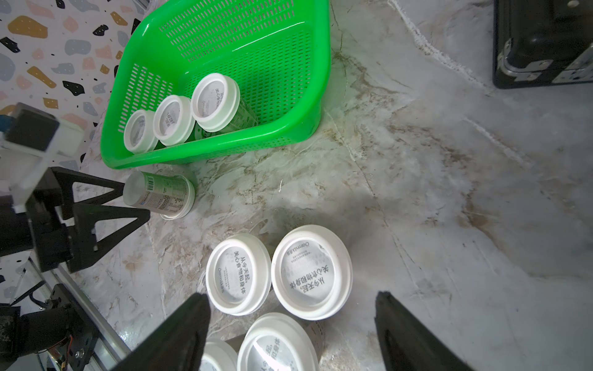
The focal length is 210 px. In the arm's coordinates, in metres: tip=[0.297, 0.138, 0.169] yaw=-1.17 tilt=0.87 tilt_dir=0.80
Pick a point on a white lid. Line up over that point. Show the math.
White lid: at (311, 263)
Going straight down, the gripper lands at: (335, 283)
Gap right in the image ≈ -0.021 m
Gap up in the image ≈ 0.013 m
Image right, in the arm's axes = (cos(yaw), sin(yaw)) = (cos(-1.17), sin(-1.17)) = (0.390, -0.921)
Image up, in the arm's axes = (-sin(yaw), cos(yaw)) = (0.921, 0.390)
Move = gap right × image right + gap up × image up = -0.021 × (0.390, -0.921) + 0.013 × (0.921, 0.390) = (0.004, 0.024) m
New position = tip + move = (0.297, 0.138) + (0.004, 0.024) = (0.301, 0.162) m
Distance to move = √(0.004² + 0.024²) = 0.024 m
Lined up before moving (within 0.02 m)? 0.024 ≥ 0.02, so no
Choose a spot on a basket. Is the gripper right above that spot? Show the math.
Basket: at (260, 41)
Going straight down, the gripper lands at: (335, 283)
Gap right in the image ≈ -0.125 m
Gap up in the image ≈ 0.356 m
Image right, in the arm's axes = (cos(yaw), sin(yaw)) = (cos(-1.17), sin(-1.17)) = (0.390, -0.921)
Image up, in the arm's axes = (-sin(yaw), cos(yaw)) = (0.921, 0.390)
Move = gap right × image right + gap up × image up = -0.125 × (0.390, -0.921) + 0.356 × (0.921, 0.390) = (0.279, 0.254) m
New position = tip + move = (0.297, 0.138) + (0.279, 0.254) = (0.576, 0.392) m
Distance to move = √(0.279² + 0.254²) = 0.377 m
Lined up (within 0.02 m)? 0.377 ≥ 0.02, so no
